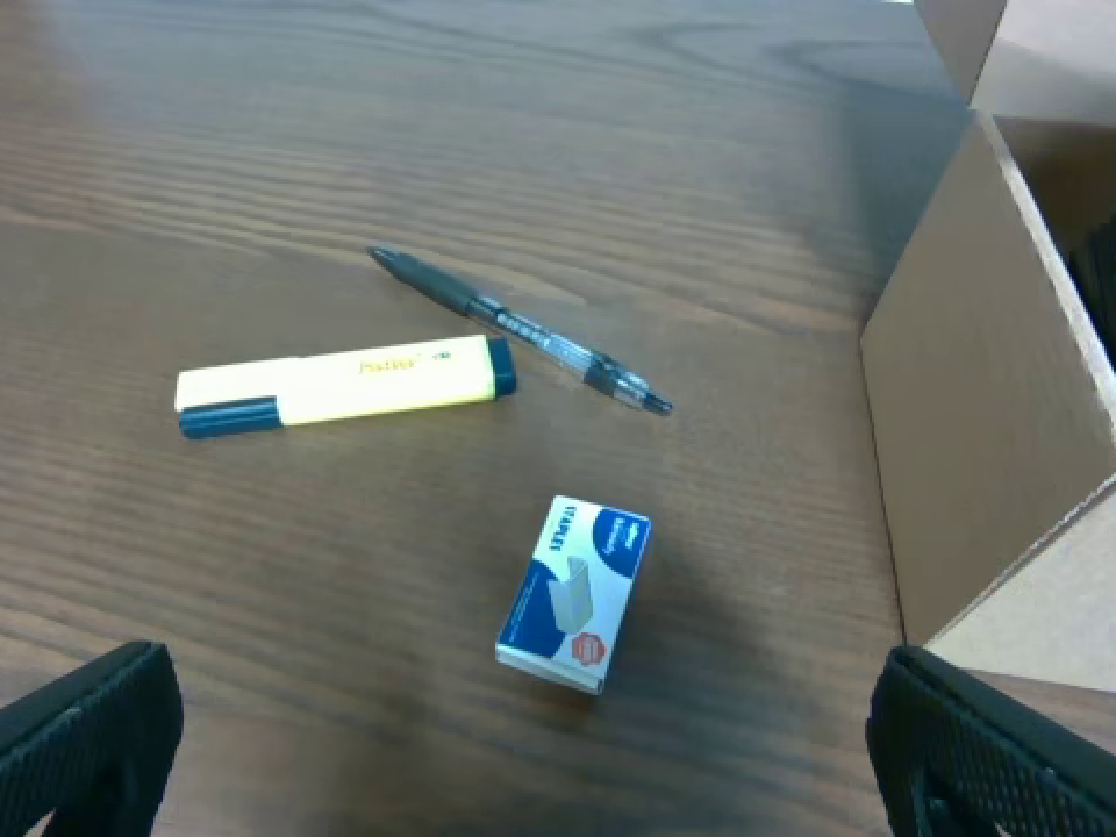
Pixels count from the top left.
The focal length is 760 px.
From the viewpoint of someone facing the lens, which side is the pen seen at (603, 373) on when compared to the highlighter seen at (289, 391), right or left? left
Suppose a detector swapped the horizontal pixel positions of the pen seen at (603, 373) and the dark blue cap seen at (238, 417), with x growing rightward. Would the x-value it gives the dark blue cap seen at (238, 417) be too small or too large? too large
